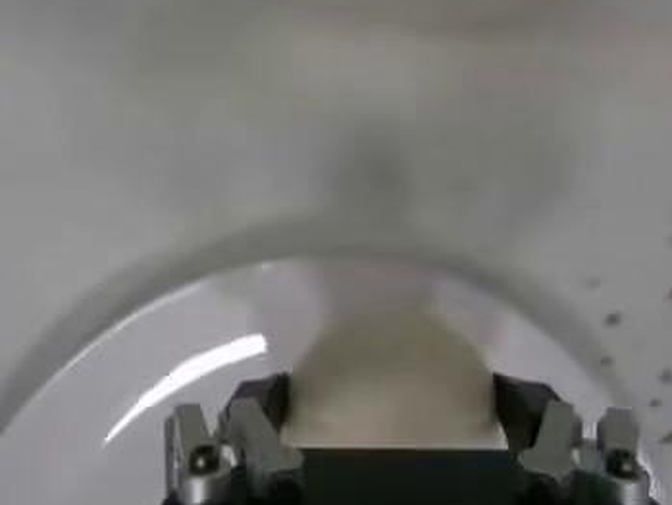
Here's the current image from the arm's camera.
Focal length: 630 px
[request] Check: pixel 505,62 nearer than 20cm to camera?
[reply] nope
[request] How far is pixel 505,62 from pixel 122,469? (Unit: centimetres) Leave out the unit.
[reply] 27.0
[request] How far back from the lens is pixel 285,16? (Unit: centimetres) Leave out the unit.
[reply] 31.9
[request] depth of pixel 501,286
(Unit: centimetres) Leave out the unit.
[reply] 31.1
